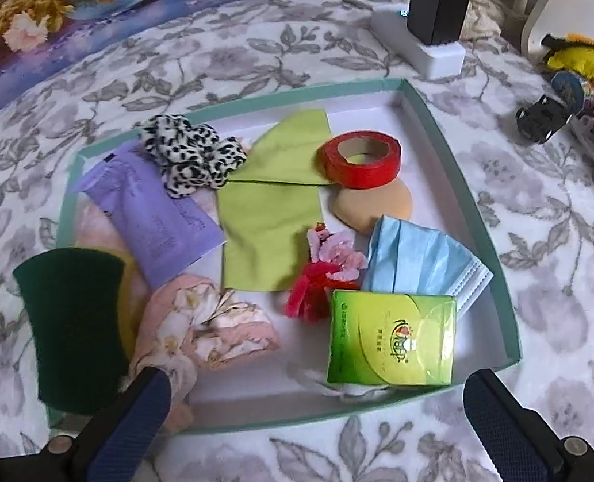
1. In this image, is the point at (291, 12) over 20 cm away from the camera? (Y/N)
Y
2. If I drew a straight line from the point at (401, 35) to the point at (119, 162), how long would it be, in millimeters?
approx. 290 mm
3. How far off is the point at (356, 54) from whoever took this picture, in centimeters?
approx. 32.8 cm
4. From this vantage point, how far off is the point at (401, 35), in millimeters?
approx. 306 mm
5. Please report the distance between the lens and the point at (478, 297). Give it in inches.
approx. 7.8 in
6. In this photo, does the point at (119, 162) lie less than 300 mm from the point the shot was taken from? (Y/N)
Y
